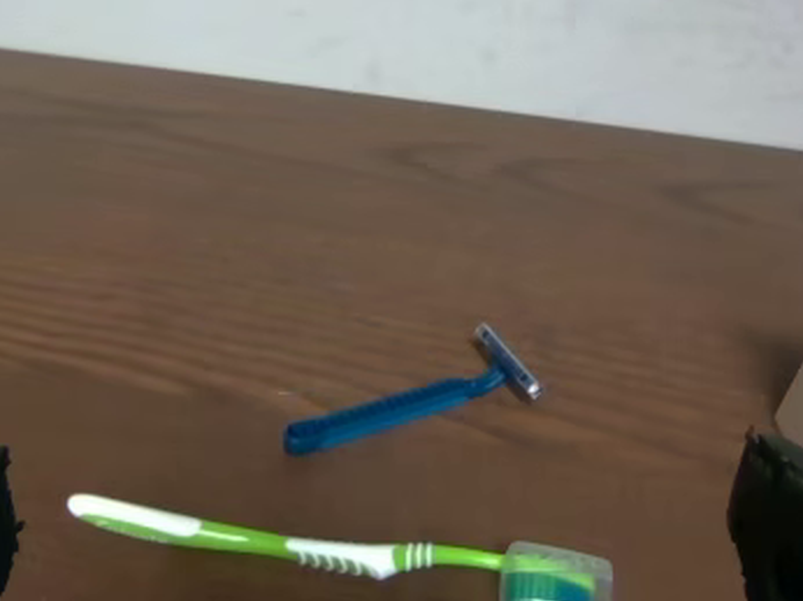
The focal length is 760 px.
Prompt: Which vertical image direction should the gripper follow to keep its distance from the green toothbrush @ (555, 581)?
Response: up

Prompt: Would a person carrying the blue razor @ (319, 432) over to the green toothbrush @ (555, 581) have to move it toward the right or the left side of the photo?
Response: right

